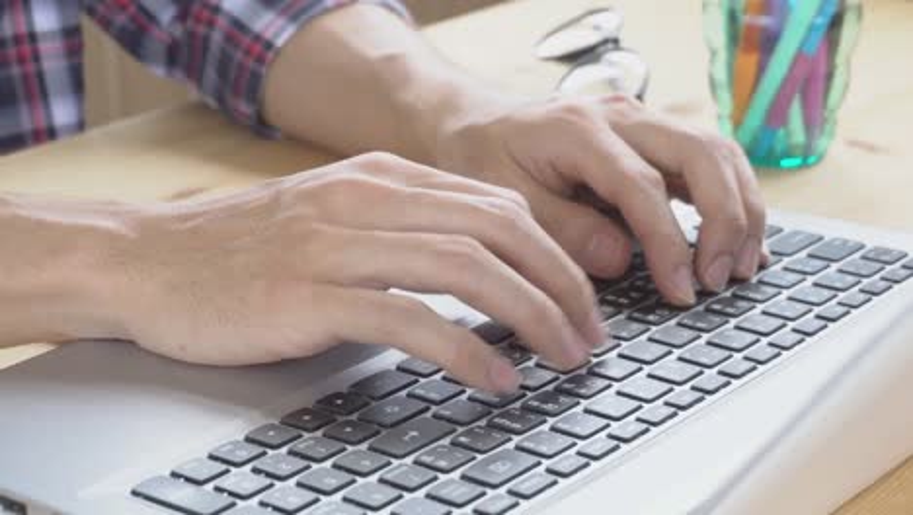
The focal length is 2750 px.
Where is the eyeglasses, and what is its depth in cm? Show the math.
Pixel: (595, 55)
Opposite edges: (549, 32), (646, 86)
Span in the image = sqrt((646 - 549)^2 + (86 - 32)^2) = 111 px
Actual span ≈ 10.5 cm
Depth = focal length * actual span / span in the image = 2750 * 10.5 / 111 = 260.1 cm
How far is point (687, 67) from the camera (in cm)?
262.9
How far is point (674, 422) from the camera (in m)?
1.69
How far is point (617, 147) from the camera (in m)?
2.04
